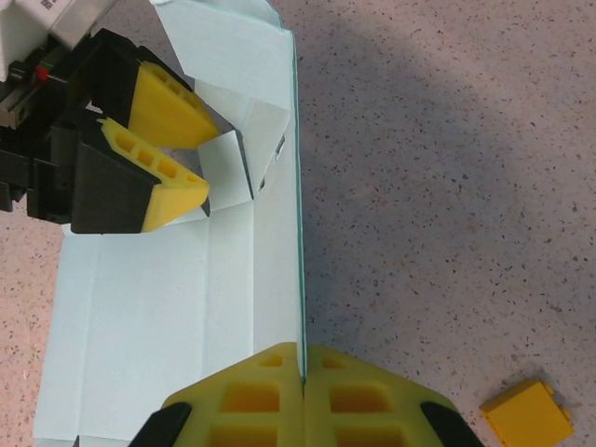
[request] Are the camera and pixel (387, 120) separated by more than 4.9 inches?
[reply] yes
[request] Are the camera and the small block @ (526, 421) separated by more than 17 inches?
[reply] no
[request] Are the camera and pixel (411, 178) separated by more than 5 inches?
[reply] yes
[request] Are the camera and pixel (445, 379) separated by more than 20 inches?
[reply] no
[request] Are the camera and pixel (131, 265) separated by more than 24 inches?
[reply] no
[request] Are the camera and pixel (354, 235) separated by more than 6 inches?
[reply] yes
